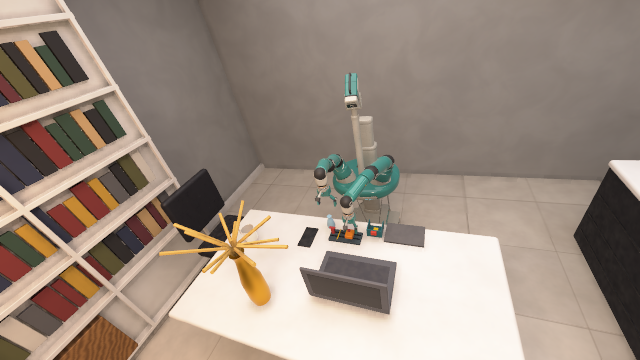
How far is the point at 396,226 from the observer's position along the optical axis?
157.1 centimetres

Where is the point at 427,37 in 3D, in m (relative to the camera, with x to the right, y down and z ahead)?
(0.969, -1.285, 2.324)

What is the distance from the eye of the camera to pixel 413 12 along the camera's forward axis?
2.25m

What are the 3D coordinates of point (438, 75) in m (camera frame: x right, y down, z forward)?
(1.138, -1.004, 2.475)

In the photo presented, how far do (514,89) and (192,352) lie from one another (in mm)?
3487

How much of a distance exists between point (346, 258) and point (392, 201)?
159.1cm

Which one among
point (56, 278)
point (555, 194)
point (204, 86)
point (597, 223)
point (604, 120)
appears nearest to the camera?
point (56, 278)

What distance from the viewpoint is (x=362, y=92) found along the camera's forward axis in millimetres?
2821

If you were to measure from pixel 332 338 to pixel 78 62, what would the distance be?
2214mm

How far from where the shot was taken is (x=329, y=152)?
11.336 ft

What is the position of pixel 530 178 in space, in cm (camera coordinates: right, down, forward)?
(225.0, -1.6, 275.4)

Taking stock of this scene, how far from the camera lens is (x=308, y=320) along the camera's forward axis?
1.23m

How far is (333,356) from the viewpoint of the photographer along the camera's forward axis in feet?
3.55

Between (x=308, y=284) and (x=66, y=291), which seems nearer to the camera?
(x=308, y=284)

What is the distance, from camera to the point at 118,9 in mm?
2134

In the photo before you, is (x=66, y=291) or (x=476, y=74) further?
(x=476, y=74)

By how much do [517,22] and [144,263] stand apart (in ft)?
11.60

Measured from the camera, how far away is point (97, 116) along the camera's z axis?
1.73 meters

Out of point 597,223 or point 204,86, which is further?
point 204,86

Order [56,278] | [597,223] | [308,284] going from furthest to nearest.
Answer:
1. [597,223]
2. [56,278]
3. [308,284]

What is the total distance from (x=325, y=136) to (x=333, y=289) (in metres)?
2.38

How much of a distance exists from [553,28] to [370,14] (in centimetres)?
144.5

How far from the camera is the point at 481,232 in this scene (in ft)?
7.63
